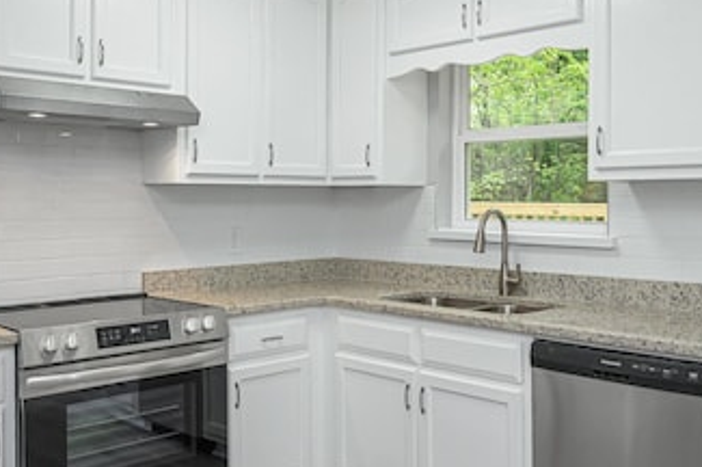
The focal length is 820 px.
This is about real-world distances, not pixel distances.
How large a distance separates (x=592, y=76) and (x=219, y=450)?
2.02 metres

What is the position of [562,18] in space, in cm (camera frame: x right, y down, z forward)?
(81, -82, 308)

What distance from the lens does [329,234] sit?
4.52 meters

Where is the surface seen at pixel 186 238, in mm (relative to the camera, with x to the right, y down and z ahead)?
(-768, 23, 3906)

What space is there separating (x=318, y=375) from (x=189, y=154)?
43.7 inches

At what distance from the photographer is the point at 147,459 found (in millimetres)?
3048

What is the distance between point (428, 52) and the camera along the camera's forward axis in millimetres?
3619

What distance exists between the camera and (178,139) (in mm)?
3528

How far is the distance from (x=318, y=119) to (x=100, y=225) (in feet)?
3.75

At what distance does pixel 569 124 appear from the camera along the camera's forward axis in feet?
11.8

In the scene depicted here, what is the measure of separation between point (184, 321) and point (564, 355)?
1397mm

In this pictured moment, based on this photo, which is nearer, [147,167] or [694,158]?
[694,158]

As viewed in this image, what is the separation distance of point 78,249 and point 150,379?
2.60 feet

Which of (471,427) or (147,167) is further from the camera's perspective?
(147,167)

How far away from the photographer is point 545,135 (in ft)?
12.1

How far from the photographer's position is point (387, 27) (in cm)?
380

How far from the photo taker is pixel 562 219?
360 cm

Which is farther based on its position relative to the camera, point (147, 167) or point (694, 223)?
point (147, 167)

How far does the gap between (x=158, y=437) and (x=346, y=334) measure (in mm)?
909

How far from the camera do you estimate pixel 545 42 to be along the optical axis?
3.16m

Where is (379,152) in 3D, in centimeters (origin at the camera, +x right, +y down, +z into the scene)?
(14, -38, 388)

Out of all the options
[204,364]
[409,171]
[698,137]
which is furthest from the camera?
[409,171]

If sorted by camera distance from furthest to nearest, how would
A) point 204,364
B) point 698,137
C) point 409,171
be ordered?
point 409,171, point 204,364, point 698,137
